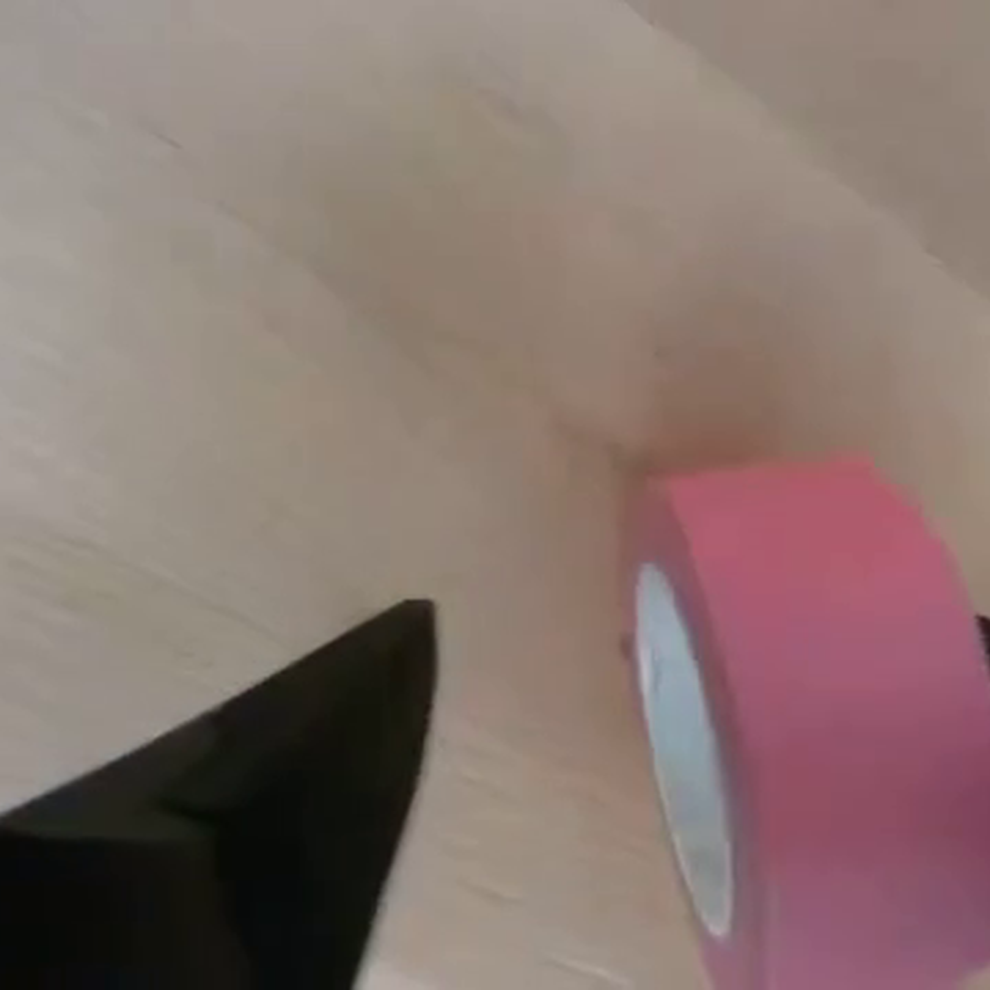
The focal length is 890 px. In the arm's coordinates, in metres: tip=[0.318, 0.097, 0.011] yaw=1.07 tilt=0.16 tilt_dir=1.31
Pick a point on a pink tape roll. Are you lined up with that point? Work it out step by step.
Pink tape roll: at (834, 719)
Spot straight below the gripper: (692, 646)
Offset right in the picture: about 0.004 m
Offset up in the picture: about 0.012 m (as if seen from straight overhead; perspective puts the point's pixel below the landing spot)
Picture right, in the arm's axes = (cos(yaw), sin(yaw)) = (cos(1.07), sin(1.07)) = (0.480, 0.877)
Picture up, in the arm's axes = (-sin(yaw), cos(yaw)) = (-0.877, 0.480)
Move = offset right * picture right + offset up * picture up = 0.004 * (0.480, 0.877) + 0.012 * (-0.877, 0.480) = (-0.009, 0.009) m
New position = tip + move = (0.318, 0.097) + (-0.009, 0.009) = (0.309, 0.106) m
Length of the move = sqrt((-0.009)^2 + 0.009^2) = 0.013 m
Lined up (within 0.02 m)? 0.013 < 0.02, so yes
